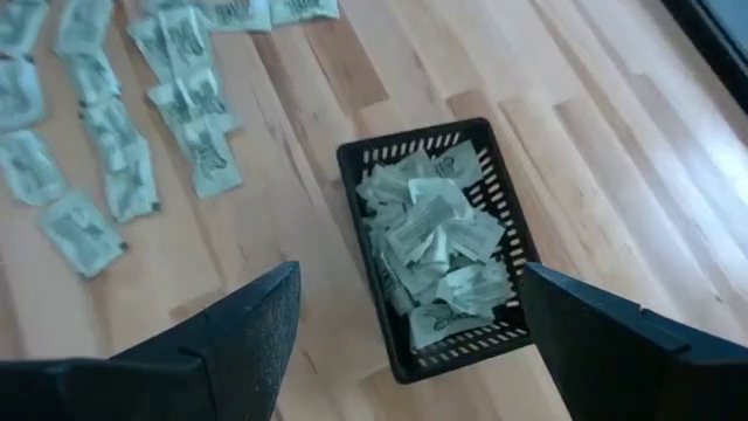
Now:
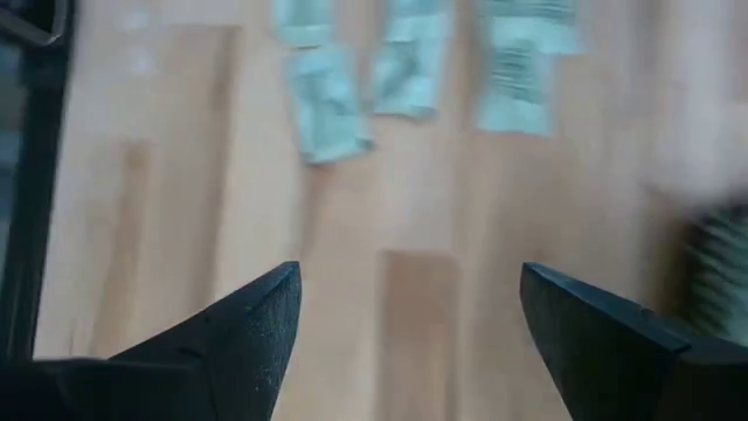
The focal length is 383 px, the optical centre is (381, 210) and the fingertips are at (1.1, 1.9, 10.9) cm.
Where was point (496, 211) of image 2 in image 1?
[237, 242]
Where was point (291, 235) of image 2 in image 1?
[93, 335]
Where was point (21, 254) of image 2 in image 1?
out of view
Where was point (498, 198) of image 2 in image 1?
[234, 234]
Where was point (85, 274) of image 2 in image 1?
out of view
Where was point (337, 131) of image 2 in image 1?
[97, 247]
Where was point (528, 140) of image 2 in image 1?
[236, 190]
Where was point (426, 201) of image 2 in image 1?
[184, 262]
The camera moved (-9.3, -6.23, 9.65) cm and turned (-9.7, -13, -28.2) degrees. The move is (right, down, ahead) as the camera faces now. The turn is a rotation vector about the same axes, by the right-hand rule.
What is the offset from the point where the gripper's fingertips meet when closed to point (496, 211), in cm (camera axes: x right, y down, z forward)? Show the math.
In image 1: (237, 242)
Lens distortion: small
Corrected for the turn = (237, 242) rotated by (9.7, 13, 28.2) degrees = (343, 131)
Parallax in x = 343 − 496 = -153 px
Pixels from centre = 343 − 381 = -38 px
Depth = (focal length × move right − pixels from centre × move ahead) ÷ parallax = (383 × (-9.3) − (-38) × 9.65) ÷ (-153) = (-3561.9 − (-366.7)) ÷ (-153) = -3195.2 ÷ (-153) = 20.9 cm
Right of the camera = (x − centre x) × depth ÷ focal length = (496 − 381) × 20.9 ÷ 383 = 6.3 cm
Down from the camera = (y − centre y) × depth ÷ focal length = (211 − 210) × 20.9 ÷ 383 = 0.1 cm
Offset = (right, down, depth) − fingertips = (6.3, 0.1, 20.9) − (1.1, 1.9, 10.9) = (5.2, -1.8, 10.0) cm
Is that point where the fingertips would close? no
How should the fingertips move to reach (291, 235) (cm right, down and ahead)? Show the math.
In image 1: (93, 335)
Lens distortion: small
Corrected for the turn = (93, 335) rotated by (9.7, 13, 28.2) degrees = (205, 148)
Parallax in y = 148 − 235 = -87 px
Pixels from centre = 148 − 210 = -62 px
Depth = (focal length × move down − pixels from centre × move ahead) ÷ parallax = (383 × (-6.23) − (-62) × 9.65) ÷ (-87) = (-2386.09 − (-598.3)) ÷ (-87) = -1787.79 ÷ (-87) = 20.5 cm
Right of the camera = (x − centre x) × depth ÷ focal length = (291 − 381) × 20.5 ÷ 383 = -4.8 cm
Down from the camera = (y − centre y) × depth ÷ focal length = (235 − 210) × 20.5 ÷ 383 = 1.3 cm
Offset = (right, down, depth) − fingertips = (-4.8, 1.3, 20.5) − (1.1, 1.9, 10.9) = (-5.9, -0.6, 9.6) cm
Is that point where the fingertips would close? no
